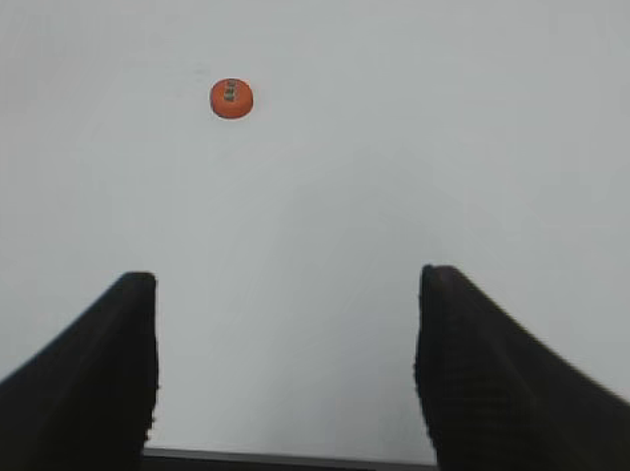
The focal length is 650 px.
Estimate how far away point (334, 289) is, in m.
0.349
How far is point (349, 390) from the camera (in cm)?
32.0
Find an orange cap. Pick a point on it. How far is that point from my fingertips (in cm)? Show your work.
Where the fingertips would meet: pixel (289, 319), depth ≈ 12.1 cm
Orange cap: pixel (232, 100), depth ≈ 41.5 cm
Ahead = object depth - fingertip depth = 41.5 - 12.1 = 29.4 cm
Right of the fingertips ≈ -3.9 cm
Down from the fingertips ≈ -7.8 cm
Distance = √(ahead² + right² + down²) = √(29.4² + (-3.9)² + (-7.8)²) = 30.7 cm
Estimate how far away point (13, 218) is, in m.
0.379
